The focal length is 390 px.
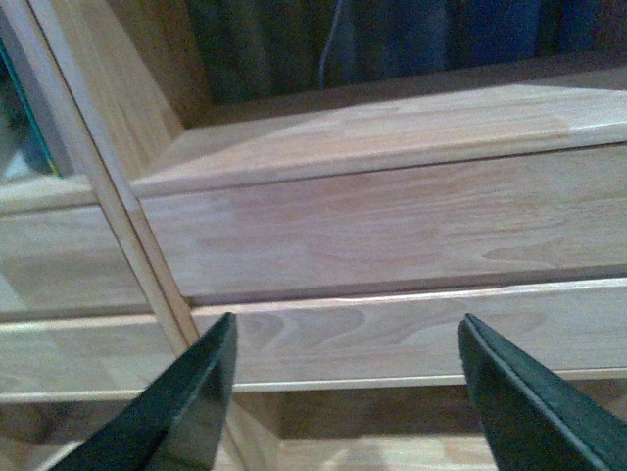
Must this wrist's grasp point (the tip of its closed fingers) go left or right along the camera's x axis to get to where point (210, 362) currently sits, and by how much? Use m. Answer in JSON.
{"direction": "left", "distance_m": 0.029}

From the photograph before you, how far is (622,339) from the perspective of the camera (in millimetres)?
435

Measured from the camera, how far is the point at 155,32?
0.455 meters

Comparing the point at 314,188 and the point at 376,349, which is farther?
the point at 376,349

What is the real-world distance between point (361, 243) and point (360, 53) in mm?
396

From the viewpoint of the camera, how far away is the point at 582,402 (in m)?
0.068

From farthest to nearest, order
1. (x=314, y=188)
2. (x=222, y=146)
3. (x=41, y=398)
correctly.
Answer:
(x=41, y=398), (x=222, y=146), (x=314, y=188)

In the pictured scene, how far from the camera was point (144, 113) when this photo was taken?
415 mm

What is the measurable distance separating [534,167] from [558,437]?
0.323m

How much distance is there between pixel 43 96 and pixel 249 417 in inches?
21.35

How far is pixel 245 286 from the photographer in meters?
0.435

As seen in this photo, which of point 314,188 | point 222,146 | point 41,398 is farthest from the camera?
point 41,398

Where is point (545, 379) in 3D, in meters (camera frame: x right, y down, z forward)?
(0.044, 0.026, 0.073)

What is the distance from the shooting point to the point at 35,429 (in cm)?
92.7

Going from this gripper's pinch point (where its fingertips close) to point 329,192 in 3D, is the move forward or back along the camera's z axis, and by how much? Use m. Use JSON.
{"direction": "forward", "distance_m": 0.262}

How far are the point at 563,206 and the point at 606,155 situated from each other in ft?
0.173

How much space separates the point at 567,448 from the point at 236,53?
73.7 centimetres

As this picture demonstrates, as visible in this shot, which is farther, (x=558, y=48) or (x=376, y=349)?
(x=558, y=48)

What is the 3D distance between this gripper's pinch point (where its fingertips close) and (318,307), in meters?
0.347

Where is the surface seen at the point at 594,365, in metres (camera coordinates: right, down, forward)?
(0.335, 0.150, 0.460)

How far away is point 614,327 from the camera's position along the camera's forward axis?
0.426 meters

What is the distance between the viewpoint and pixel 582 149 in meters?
0.323

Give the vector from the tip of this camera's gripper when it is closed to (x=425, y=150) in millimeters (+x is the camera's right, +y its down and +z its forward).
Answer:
(88, -99, 233)

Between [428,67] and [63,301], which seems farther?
[428,67]

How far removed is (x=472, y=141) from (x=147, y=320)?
412 millimetres

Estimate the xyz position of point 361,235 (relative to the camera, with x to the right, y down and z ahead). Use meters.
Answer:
(0.048, -0.005, 0.385)

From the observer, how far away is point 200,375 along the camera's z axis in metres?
0.075
